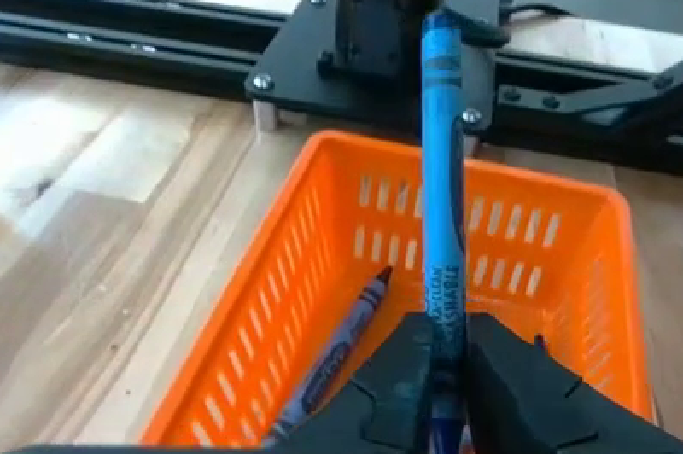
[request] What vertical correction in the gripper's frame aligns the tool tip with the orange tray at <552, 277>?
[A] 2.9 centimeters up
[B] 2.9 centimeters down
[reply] B
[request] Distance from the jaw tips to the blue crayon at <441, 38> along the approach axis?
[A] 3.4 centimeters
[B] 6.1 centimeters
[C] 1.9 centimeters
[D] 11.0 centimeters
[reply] C
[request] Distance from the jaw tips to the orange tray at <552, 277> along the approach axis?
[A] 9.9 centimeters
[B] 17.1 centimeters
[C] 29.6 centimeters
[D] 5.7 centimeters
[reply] A
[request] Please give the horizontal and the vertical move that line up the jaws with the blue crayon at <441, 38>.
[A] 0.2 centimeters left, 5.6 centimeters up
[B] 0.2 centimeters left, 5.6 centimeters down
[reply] A
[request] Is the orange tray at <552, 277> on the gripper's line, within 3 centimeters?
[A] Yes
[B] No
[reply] B
